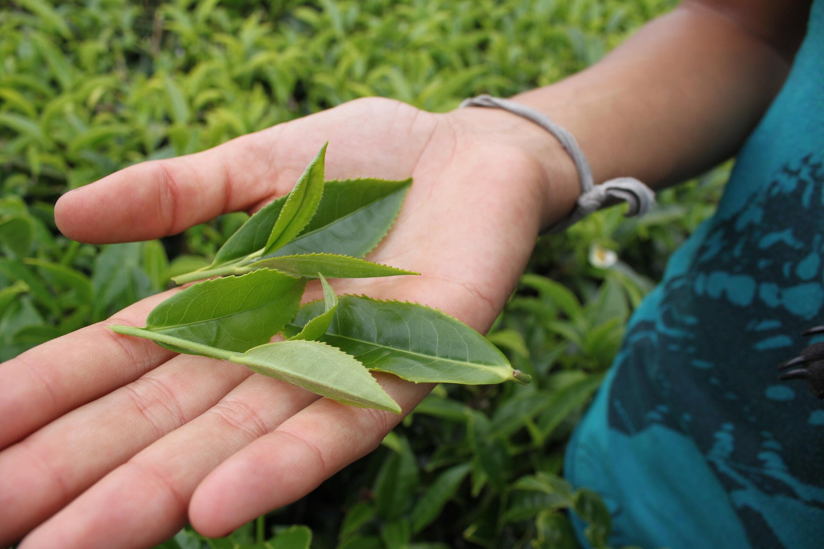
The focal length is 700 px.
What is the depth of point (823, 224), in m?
0.22
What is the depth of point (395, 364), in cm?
20.7
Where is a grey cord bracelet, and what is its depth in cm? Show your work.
Position in the image: (584, 171)
Edge pixels: (484, 94), (642, 214)
Size in the image = sqrt((642 - 484)**2 + (214 - 94)**2) = 198 px
Actual size ~ 7.9 cm
Distance = focal length * actual size / size in the image = 700 * 7.9 / 198 = 27.9 cm
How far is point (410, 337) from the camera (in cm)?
21.2
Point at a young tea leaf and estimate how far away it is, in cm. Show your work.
Position in the image: (292, 365)
Edge pixels: (114, 326), (396, 402)
Size in the image = sqrt((396 - 114)**2 + (402 - 326)**2) = 292 px
Actual size ~ 8.0 cm
Distance = focal length * actual size / size in the image = 700 * 8.0 / 292 = 19.2 cm
